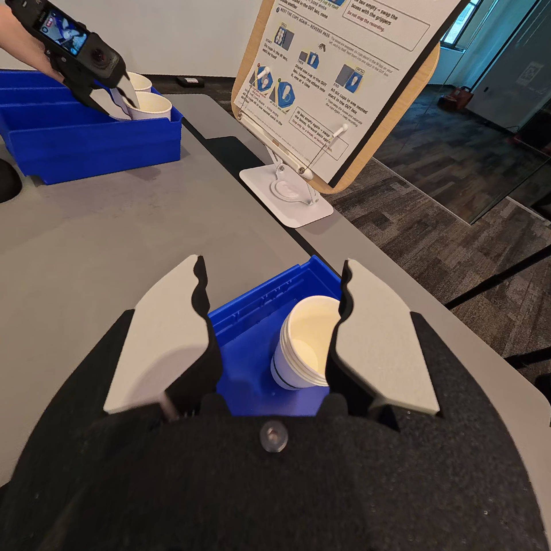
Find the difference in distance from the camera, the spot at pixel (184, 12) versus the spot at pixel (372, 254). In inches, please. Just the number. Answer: 67.3
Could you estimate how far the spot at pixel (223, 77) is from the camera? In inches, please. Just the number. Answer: 117.6
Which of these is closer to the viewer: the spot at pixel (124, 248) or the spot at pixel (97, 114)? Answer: spot at pixel (124, 248)
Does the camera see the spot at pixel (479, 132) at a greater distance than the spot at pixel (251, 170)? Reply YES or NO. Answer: YES
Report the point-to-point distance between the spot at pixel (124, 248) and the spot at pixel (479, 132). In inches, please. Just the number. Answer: 253.1
